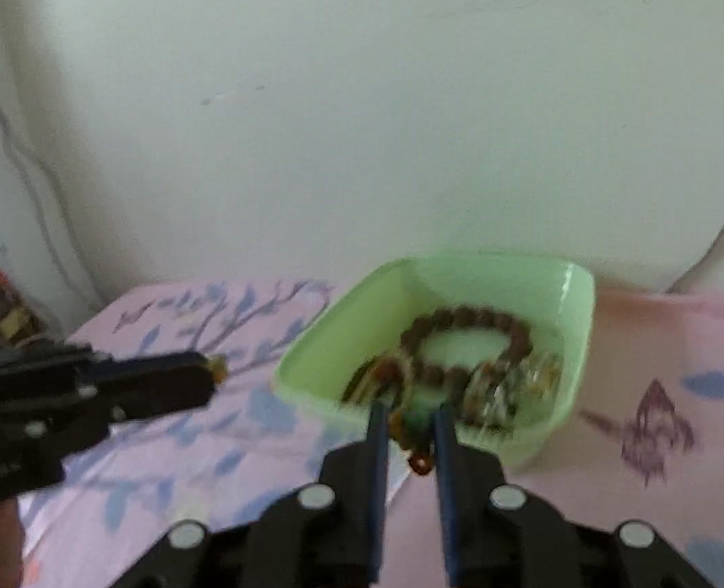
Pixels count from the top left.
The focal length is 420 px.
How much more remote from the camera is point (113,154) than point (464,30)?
0.255 m
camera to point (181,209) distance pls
0.480 m
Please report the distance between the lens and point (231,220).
0.447 m
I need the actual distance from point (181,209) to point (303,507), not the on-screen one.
0.480 m
